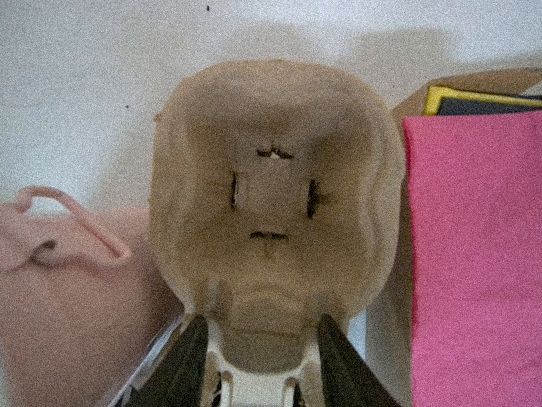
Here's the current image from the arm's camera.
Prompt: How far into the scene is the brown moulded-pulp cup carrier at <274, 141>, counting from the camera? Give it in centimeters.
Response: 12.5

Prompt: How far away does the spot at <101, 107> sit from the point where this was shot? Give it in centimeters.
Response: 16.0

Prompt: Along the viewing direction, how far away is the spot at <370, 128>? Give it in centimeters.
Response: 10.1

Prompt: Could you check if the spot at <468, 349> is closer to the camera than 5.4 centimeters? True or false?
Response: false

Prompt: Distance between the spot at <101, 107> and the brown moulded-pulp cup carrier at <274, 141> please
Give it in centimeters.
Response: 13.5

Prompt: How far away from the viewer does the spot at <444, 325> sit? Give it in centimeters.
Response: 10.7

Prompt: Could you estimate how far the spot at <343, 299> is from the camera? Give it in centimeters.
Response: 9.8

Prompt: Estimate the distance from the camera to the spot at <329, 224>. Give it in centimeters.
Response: 12.1

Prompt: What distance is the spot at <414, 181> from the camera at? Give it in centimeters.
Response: 10.2

